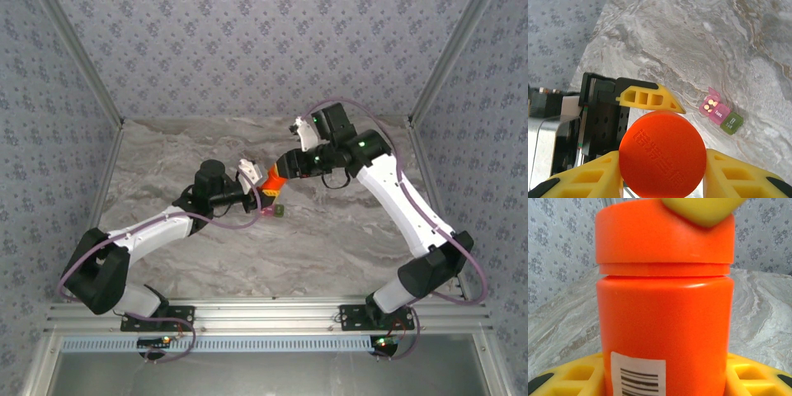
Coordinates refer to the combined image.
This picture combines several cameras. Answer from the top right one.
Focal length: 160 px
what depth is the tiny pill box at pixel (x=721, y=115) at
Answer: 32.5 cm.
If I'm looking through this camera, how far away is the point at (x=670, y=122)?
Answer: 8.6 cm.
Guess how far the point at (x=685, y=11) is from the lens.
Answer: 42.9 cm.
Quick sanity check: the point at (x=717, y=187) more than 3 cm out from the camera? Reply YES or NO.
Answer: YES.
